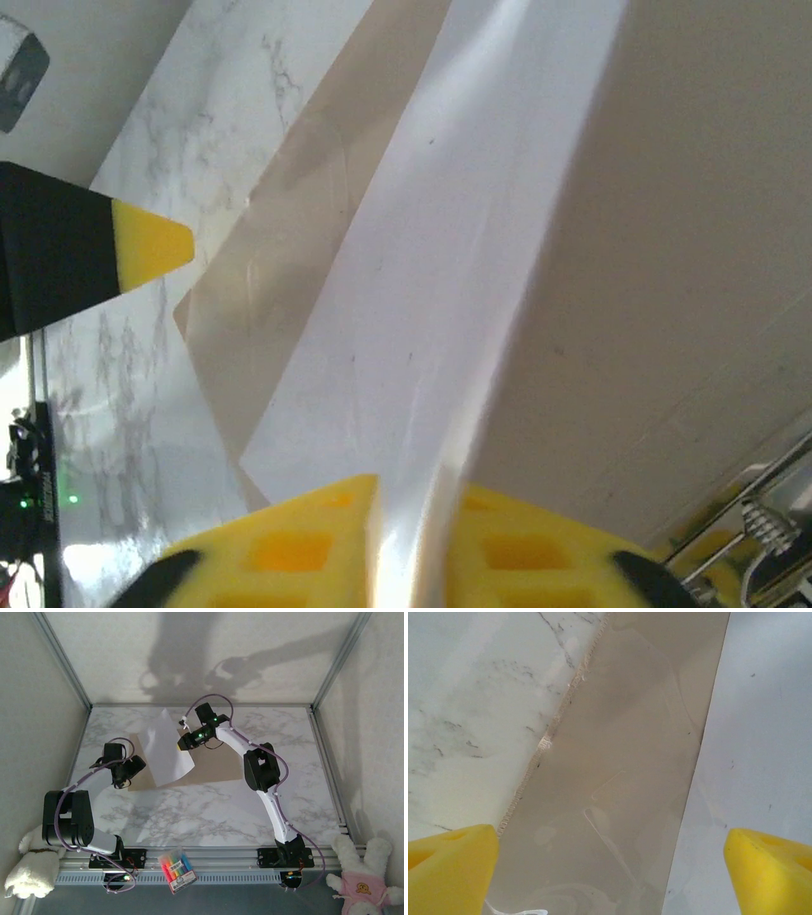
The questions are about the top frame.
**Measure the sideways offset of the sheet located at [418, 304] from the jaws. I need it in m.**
Right 0.003 metres

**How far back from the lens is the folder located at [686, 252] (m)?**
0.143 metres

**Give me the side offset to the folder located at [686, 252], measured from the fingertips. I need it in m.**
Right 0.080 metres

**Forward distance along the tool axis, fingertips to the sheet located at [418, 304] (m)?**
0.115 metres

